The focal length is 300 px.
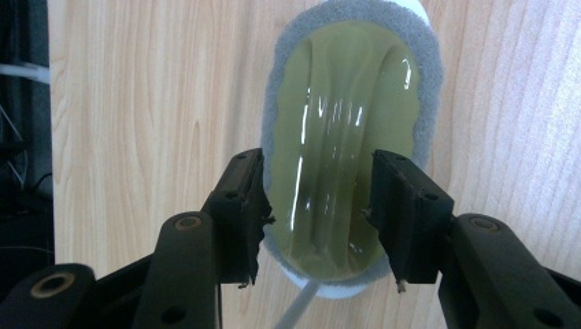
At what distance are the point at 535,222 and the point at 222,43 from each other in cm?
21.2

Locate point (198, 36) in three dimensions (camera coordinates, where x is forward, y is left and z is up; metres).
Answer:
(0.212, 0.066, 0.092)

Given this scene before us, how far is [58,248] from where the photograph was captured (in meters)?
0.331

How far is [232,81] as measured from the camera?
0.676 feet

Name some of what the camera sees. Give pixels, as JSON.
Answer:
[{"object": "sponge", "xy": [347, 144]}]

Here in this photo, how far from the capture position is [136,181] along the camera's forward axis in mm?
261

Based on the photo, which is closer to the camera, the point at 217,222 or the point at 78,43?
the point at 217,222

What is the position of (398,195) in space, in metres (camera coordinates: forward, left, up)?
(0.085, -0.031, -0.009)

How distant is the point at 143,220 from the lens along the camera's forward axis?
266mm

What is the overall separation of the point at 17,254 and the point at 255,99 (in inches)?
51.40

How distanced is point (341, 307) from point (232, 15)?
0.209 meters

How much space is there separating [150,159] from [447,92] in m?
0.225

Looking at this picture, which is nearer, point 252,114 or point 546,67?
point 546,67

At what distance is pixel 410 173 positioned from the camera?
0.283 ft

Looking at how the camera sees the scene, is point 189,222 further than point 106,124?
No

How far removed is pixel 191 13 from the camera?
0.212m

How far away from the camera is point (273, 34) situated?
7.44 inches

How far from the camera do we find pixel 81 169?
11.48 inches
